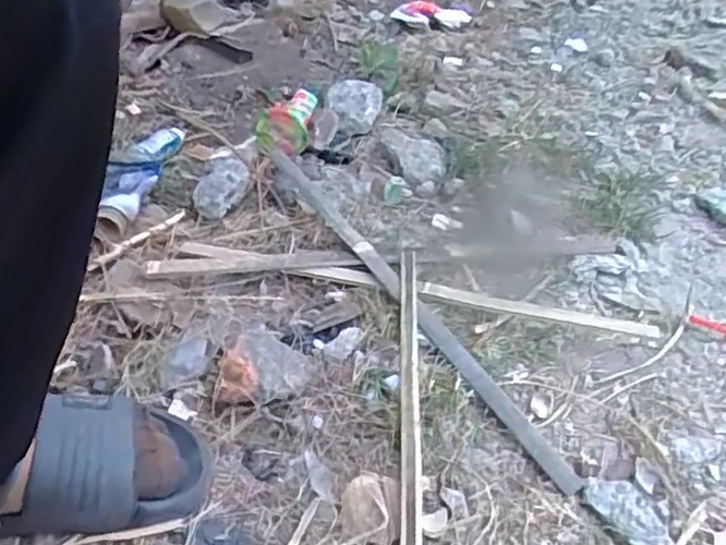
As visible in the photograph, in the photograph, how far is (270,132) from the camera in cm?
87.2

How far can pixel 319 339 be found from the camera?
635 mm

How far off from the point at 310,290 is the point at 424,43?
0.667m

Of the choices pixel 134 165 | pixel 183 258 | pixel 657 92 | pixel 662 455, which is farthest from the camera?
pixel 657 92

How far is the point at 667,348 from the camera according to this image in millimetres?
668

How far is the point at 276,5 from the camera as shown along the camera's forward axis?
122.8cm

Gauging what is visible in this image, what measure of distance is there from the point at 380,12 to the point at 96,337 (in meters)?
0.900

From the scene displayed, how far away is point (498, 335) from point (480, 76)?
1.900 feet

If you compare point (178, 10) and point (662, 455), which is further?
point (178, 10)

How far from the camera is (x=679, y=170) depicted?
91.0 cm

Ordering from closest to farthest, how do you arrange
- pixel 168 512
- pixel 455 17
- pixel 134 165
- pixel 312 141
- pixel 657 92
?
pixel 168 512, pixel 134 165, pixel 312 141, pixel 657 92, pixel 455 17

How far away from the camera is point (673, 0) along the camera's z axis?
136.4 centimetres

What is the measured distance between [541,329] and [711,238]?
295 millimetres

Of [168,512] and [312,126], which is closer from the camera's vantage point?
[168,512]

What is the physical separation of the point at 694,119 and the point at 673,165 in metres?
0.145

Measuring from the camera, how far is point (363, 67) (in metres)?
1.068

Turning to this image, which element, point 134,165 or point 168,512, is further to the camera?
point 134,165

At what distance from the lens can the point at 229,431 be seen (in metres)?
0.574

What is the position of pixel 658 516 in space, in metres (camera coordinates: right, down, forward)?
(0.239, 0.197, 0.532)

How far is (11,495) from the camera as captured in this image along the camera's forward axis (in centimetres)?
46.3

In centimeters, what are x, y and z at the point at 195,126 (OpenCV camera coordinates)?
(-23.4, -20.3, 92.0)

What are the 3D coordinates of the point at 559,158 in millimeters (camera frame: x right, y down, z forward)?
(270, -156, 905)

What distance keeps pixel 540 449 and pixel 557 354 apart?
4.24 inches
